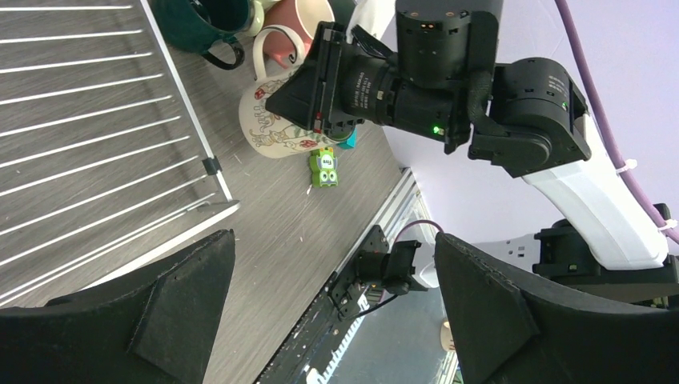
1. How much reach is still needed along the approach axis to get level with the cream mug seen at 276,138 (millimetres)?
227
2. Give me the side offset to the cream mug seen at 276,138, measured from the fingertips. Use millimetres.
left by 71
